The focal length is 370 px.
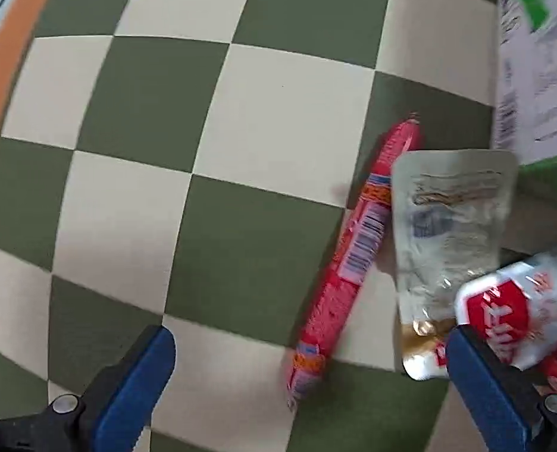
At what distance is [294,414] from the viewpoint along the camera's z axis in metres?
0.186

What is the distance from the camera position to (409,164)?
155 millimetres

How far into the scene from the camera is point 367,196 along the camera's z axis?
0.169 m

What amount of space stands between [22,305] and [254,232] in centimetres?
17.4

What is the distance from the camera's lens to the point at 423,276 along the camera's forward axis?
0.170m

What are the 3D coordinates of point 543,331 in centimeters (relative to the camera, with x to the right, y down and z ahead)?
(14.3, 5.9, 15.6)

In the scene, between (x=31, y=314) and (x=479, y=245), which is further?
(x=31, y=314)

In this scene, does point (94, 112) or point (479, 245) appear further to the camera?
point (94, 112)

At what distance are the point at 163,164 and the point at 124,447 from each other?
0.149 metres

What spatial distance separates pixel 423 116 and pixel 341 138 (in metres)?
0.047

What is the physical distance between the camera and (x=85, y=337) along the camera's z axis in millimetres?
198

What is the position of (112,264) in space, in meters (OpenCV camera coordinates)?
(-0.095, 0.022, 0.195)

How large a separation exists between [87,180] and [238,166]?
0.306 ft

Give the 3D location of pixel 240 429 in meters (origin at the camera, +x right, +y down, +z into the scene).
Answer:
(-0.024, 0.119, 0.190)

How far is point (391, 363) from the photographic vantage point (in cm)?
18.0

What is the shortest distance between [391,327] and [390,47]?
0.497ft

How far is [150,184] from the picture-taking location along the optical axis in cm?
19.1

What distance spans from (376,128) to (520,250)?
0.105 metres

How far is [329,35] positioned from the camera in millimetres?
180

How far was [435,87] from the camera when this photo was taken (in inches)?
6.91
